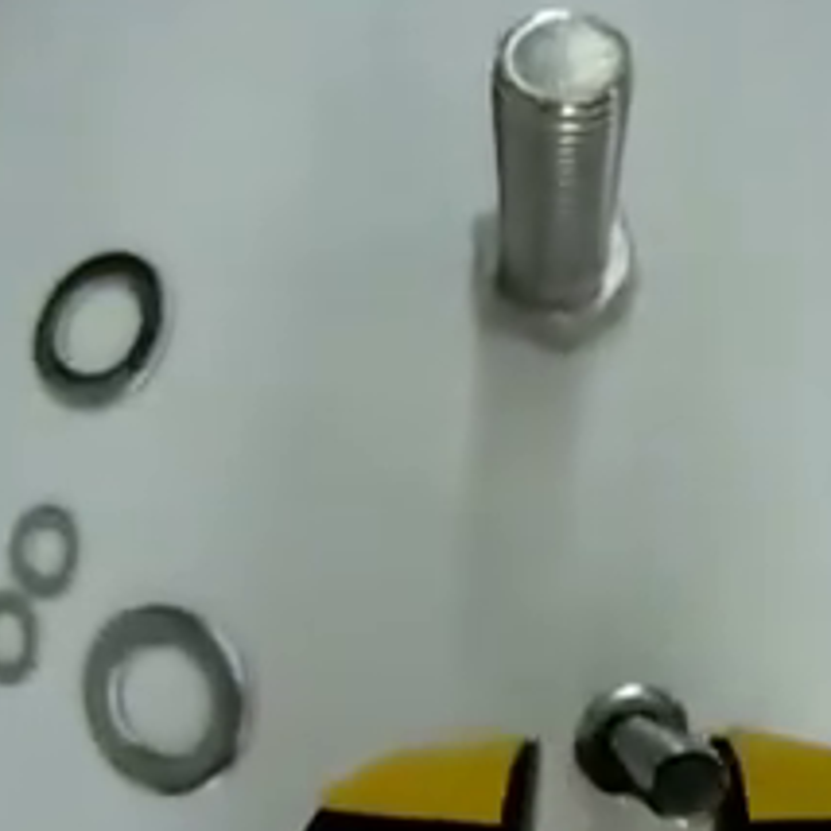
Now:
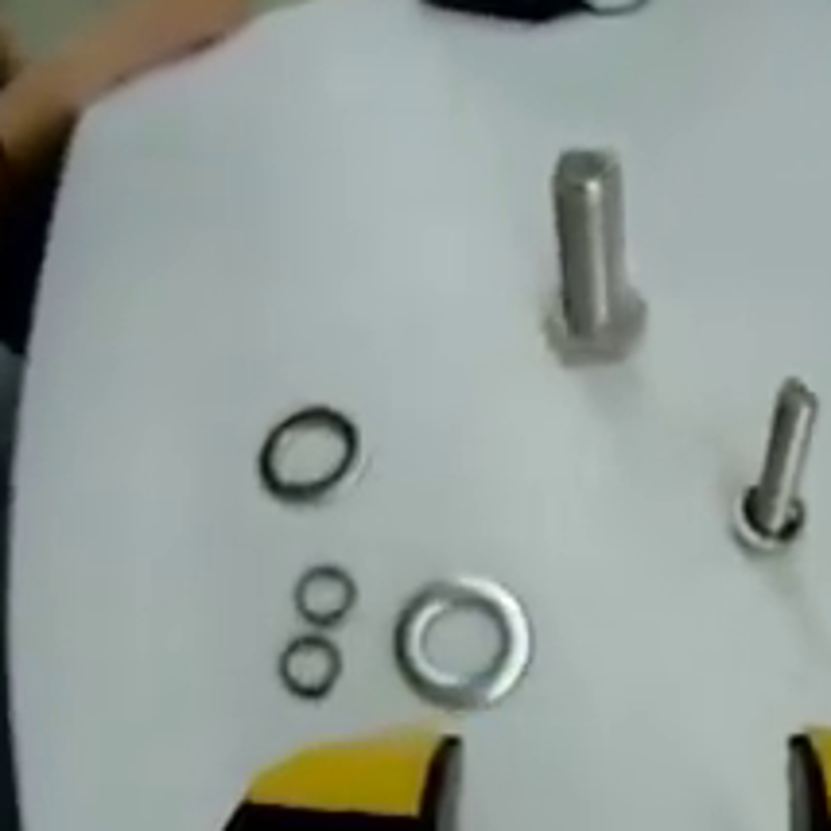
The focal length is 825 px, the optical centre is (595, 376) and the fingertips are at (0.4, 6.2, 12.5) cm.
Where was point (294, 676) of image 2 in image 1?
out of view
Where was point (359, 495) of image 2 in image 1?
[135, 403]
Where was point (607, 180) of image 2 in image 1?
[600, 110]
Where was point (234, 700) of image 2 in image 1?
out of view
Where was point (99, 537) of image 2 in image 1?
out of view
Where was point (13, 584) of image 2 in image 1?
out of view
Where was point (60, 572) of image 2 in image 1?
out of view
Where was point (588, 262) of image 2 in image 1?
[544, 212]
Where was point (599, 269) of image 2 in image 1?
[561, 226]
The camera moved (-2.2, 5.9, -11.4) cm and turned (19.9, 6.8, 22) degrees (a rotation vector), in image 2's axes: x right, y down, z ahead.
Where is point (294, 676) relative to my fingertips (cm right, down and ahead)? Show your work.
Match in image 1: out of view, so can't triangulate
Depth by eye: about 19.8 cm
Right of the camera: about -8.0 cm
Down from the camera: about 8.0 cm
From the fingertips = (right, down, depth) - fingertips = (-8.0, 8.0, 19.8) - (0.4, 6.2, 12.5) = (-8.4, 1.8, 7.3) cm
Between the fingers? no
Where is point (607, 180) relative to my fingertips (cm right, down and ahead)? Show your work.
Match in image 1: (600, 110)
Lens distortion: small
Corrected for the turn = (600, 110) rotated by (-19.9, -6.8, -22) degrees = (462, 433)
Disparity in y = 433 - 180 = 253 px
Pixels from centre = 433 - 376 = 57 px
Depth = (focal length * move down - pixels from centre * move ahead) / disparity = (825 * 5.9 - 57 * (-11.4)) / 253 = (4867.5 - (-649.8)) / 253 = 5517.3 / 253 = 21.8 cm
Right of the camera = (x - centre x) * depth / focal length = (607 - 595) * 21.8 / 825 = 0.3 cm
Down from the camera = (y - centre y) * depth / focal length = (180 - 376) * 21.8 / 825 = -5.2 cm
From the fingertips = (right, down, depth) - fingertips = (0.3, -5.2, 21.8) - (0.4, 6.2, 12.5) = (-0.1, -11.4, 9.3) cm
Between the fingers? no
